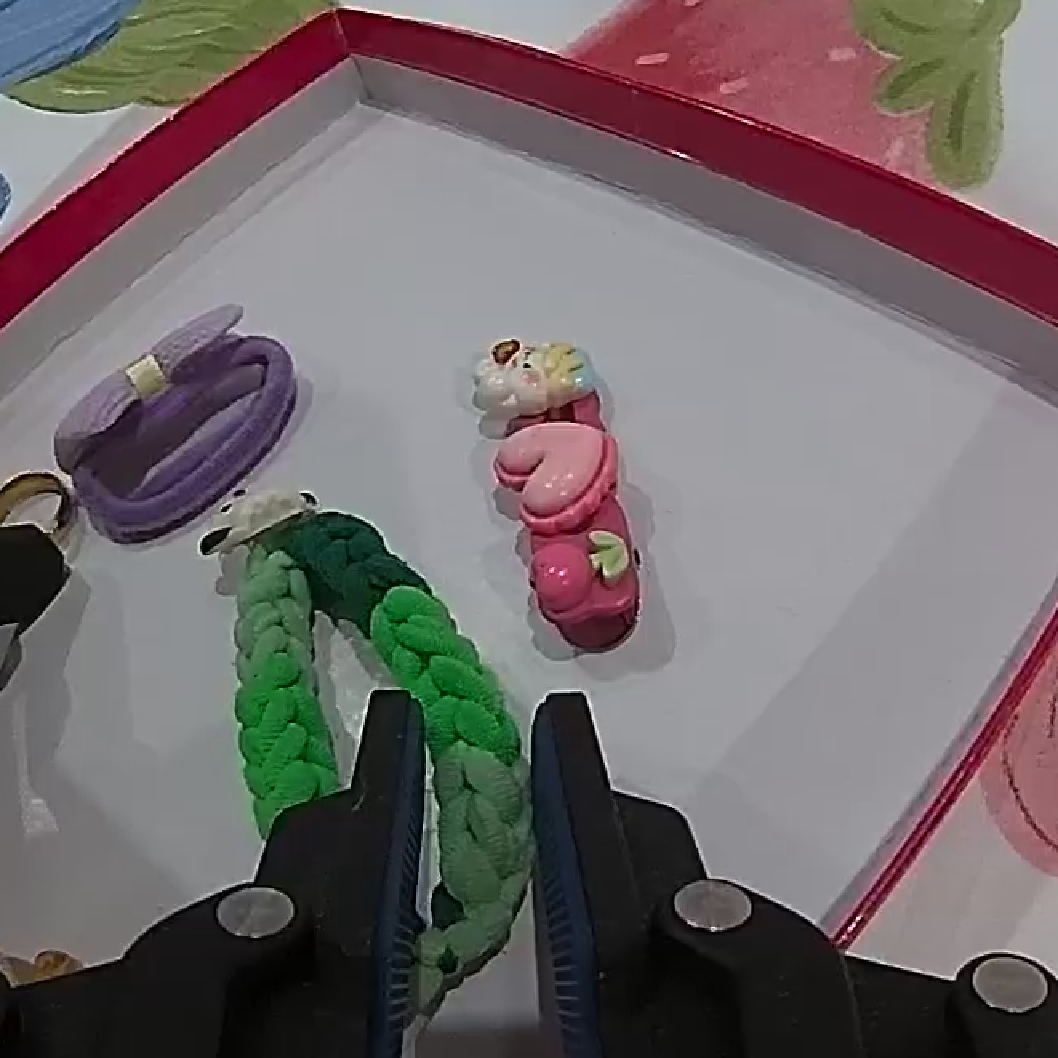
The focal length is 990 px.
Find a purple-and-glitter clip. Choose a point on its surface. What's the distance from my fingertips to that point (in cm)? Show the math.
Where the fingertips would meet: at (467, 739), depth: about 12.9 cm
Purple-and-glitter clip: at (168, 432), depth: about 18.6 cm
Forward = object depth - fingertip depth = 18.6 - 12.9 = 5.7 cm
Right of the fingertips: about -5.8 cm
Down from the fingertips: about -4.3 cm
Distance = sqrt(forward^2 + right^2 + down^2) = sqrt(5.7^2 + (-5.8)^2 + (-4.3)^2) = 9.2 cm
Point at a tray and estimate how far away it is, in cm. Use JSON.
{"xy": [889, 418], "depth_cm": 15.5}
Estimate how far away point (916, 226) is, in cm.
15.3
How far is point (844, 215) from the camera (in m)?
0.165
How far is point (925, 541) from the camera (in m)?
0.141
